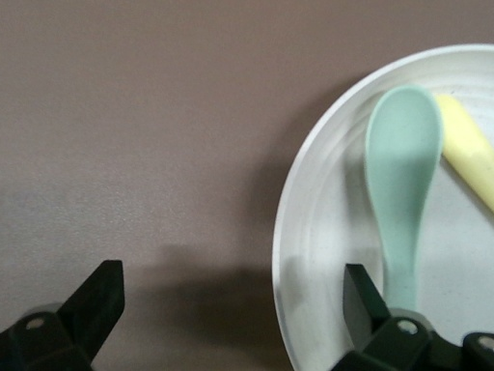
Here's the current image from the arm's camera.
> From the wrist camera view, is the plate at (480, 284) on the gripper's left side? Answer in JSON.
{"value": false}
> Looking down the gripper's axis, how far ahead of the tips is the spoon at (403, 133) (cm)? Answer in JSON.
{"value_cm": 1.9}
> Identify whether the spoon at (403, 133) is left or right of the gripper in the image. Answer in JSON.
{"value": "right"}
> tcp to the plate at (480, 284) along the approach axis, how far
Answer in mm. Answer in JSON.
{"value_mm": 19}
